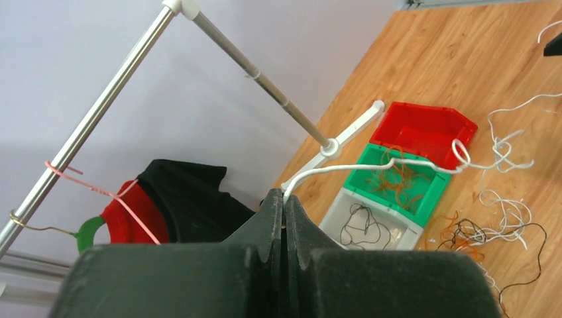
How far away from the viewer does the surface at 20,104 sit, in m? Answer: About 0.507 m
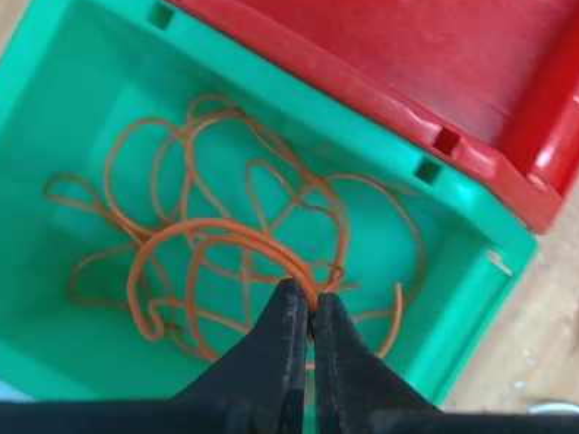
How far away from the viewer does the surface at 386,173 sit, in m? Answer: About 0.186 m
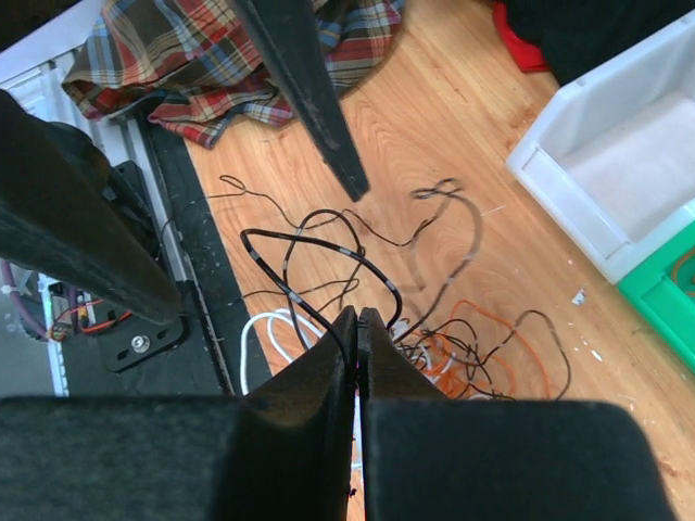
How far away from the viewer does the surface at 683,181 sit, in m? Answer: About 0.338 m
